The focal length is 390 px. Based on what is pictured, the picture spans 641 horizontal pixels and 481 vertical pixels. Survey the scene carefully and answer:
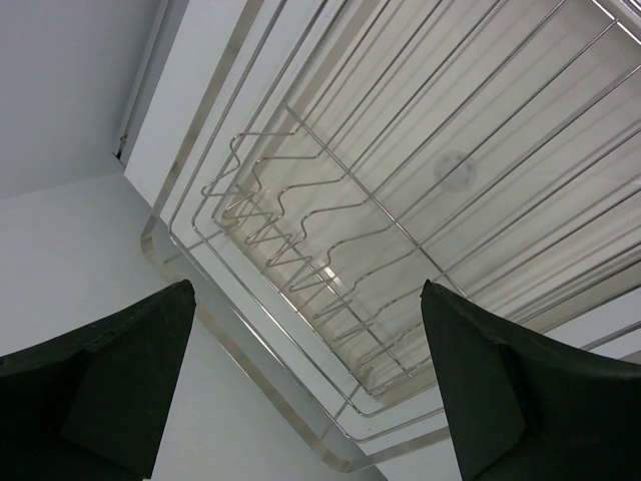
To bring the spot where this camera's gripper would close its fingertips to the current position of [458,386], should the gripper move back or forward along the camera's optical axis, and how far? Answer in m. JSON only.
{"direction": "back", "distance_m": 0.040}

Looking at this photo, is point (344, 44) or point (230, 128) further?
point (230, 128)

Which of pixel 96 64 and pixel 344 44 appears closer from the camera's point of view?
pixel 344 44

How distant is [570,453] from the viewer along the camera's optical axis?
6.4 cm

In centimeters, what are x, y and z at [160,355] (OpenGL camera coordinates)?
(-5.0, -3.5, -11.8)

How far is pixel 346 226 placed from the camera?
401 mm

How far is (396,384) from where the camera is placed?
426 mm

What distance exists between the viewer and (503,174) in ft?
1.028

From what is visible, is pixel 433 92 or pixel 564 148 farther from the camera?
pixel 433 92

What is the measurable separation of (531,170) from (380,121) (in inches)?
5.12

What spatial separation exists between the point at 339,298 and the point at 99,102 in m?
0.432

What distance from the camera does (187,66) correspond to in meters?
0.462

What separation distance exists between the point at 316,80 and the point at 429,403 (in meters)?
0.356

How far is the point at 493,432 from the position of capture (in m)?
0.087

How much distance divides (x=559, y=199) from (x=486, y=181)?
55 mm

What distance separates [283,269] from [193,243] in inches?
4.08

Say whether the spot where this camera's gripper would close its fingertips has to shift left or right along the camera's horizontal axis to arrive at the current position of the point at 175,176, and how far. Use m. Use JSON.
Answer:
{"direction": "left", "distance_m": 0.124}

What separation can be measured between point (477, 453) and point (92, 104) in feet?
2.022

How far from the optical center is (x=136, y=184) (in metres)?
0.599

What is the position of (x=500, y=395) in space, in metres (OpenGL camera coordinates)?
(0.038, -0.033, -0.083)

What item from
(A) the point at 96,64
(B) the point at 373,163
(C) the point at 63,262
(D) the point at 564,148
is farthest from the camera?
(C) the point at 63,262

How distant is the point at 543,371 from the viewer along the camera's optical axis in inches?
2.62

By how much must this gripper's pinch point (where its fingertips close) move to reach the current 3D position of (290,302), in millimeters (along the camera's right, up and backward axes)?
(-32, -52, -307)

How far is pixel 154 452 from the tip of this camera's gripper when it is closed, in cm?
7.1

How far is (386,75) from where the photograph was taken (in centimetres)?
32.9

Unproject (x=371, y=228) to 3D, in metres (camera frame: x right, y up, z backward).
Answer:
(0.046, 0.012, -0.389)

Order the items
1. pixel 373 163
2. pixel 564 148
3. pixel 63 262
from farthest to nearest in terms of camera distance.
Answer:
1. pixel 63 262
2. pixel 373 163
3. pixel 564 148
